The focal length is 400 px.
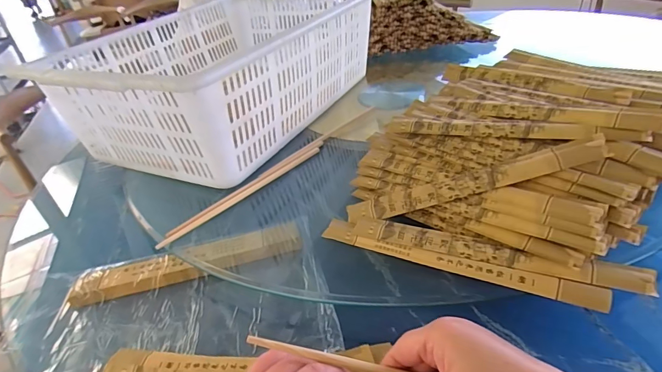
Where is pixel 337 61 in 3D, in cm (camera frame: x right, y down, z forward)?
(1.1, -20.8, 66.6)

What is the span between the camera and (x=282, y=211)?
60.9 centimetres

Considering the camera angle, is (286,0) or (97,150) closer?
(97,150)

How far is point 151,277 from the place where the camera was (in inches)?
17.46

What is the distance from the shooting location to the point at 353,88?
0.74 m

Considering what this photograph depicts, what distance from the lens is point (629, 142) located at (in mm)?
375

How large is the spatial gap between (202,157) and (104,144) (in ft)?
0.68

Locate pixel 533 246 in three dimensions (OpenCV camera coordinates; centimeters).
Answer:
(18.0, 5.3, 35.7)

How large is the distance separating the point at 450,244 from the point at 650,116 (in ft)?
0.70

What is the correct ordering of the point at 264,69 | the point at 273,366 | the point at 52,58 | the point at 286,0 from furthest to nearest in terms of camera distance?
the point at 286,0, the point at 52,58, the point at 264,69, the point at 273,366

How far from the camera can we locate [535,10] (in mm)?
1362

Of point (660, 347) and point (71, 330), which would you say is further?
point (71, 330)

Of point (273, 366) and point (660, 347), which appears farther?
point (660, 347)

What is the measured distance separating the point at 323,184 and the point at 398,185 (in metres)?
0.24

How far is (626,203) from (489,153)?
126mm

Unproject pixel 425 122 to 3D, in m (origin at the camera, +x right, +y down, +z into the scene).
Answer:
(0.110, -0.073, 0.465)

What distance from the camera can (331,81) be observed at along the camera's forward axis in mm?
668

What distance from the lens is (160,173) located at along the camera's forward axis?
1.857 ft

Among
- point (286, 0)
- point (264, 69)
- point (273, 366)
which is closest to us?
point (273, 366)

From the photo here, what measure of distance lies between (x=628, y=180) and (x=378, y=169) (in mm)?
241

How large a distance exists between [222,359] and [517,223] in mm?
297

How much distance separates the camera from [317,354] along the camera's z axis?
0.939 feet

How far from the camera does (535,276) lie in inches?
13.50
